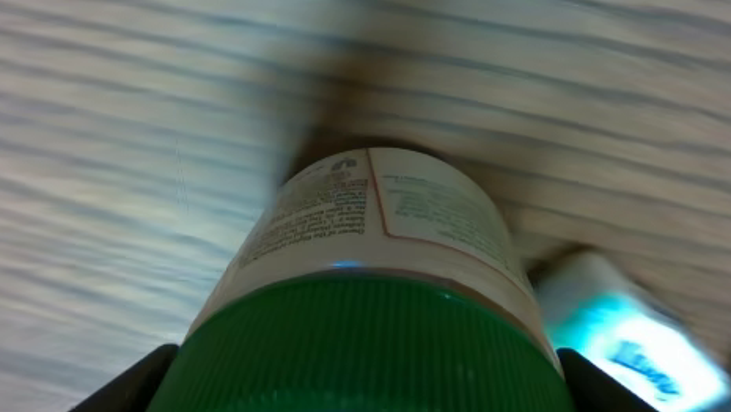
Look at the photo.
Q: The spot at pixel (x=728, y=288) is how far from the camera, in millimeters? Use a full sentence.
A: Relative to the camera, the spot at pixel (x=728, y=288) sits at a depth of 149 millimeters.
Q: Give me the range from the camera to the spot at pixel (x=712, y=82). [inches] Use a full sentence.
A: In camera coordinates, the spot at pixel (x=712, y=82) has a depth of 4.8 inches.
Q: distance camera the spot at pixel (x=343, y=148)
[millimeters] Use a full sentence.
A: Looking through the camera, the spot at pixel (x=343, y=148) is about 133 millimeters away.
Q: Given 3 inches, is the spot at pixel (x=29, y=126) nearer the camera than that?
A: no
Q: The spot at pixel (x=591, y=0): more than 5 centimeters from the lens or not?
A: yes
